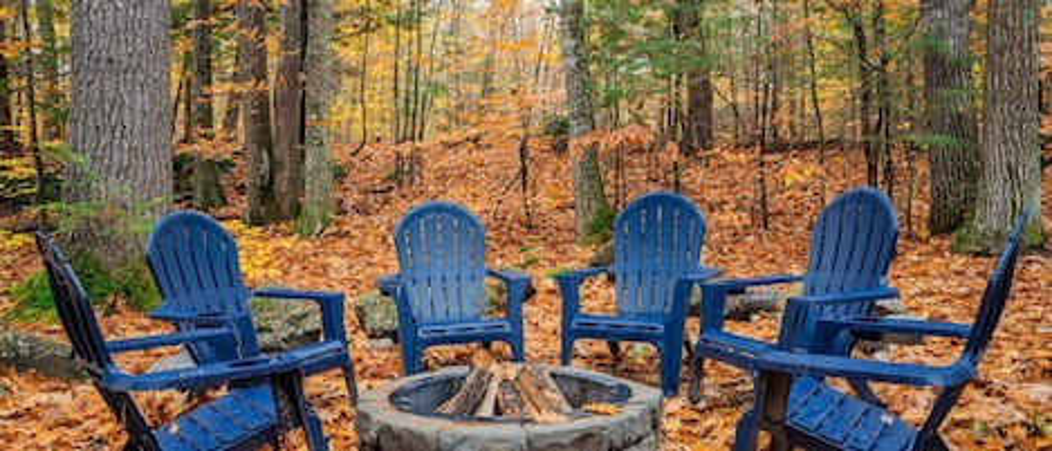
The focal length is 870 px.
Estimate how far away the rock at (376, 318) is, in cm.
508.6
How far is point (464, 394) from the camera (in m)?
2.805
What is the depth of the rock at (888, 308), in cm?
474.2
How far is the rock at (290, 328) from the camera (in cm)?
472.7
